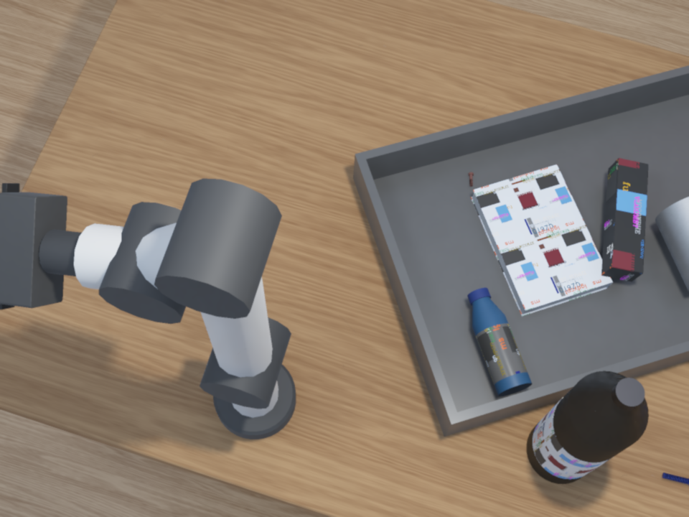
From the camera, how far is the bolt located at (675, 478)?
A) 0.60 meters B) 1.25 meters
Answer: B
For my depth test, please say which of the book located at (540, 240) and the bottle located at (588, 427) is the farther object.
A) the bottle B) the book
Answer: B
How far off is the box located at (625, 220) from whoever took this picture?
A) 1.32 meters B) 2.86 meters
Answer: A
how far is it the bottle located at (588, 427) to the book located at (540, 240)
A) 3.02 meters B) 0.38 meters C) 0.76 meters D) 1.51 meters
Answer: B
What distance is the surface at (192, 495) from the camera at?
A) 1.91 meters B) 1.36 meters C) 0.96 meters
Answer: A
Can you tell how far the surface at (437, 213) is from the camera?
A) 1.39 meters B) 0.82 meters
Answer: A
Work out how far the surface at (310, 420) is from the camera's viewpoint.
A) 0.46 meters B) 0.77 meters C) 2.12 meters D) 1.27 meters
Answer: D
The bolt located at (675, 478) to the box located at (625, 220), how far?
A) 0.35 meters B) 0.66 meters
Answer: A
